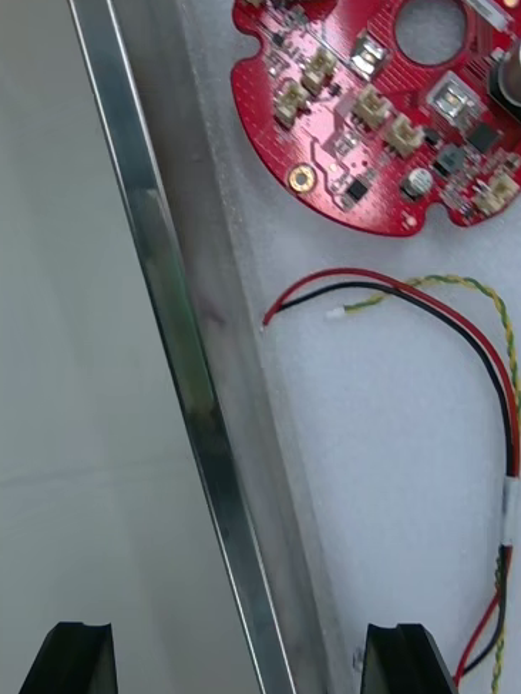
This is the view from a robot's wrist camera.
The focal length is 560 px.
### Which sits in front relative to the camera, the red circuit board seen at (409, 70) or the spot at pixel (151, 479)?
The red circuit board seen at (409, 70)

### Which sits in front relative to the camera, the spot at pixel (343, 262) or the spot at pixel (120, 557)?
The spot at pixel (343, 262)

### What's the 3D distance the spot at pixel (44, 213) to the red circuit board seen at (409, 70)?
Approx. 11.7 cm

